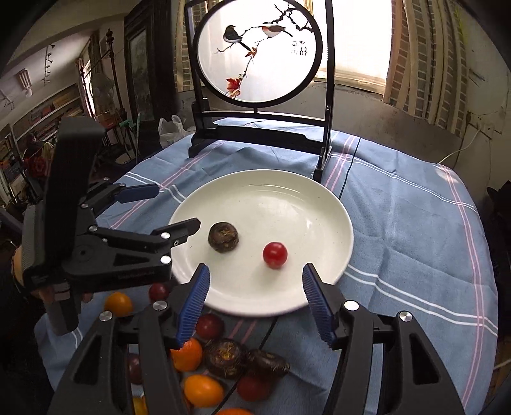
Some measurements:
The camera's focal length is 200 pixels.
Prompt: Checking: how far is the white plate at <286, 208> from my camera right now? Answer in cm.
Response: 31.4 centimetres

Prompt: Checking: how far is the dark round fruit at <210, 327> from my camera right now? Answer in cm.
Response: 17.2 centimetres

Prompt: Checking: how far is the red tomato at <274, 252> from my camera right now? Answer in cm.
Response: 22.5 centimetres

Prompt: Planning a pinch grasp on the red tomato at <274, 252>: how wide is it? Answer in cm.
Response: 2.9 centimetres

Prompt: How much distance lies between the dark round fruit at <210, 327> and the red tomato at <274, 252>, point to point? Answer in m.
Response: 0.110 metres

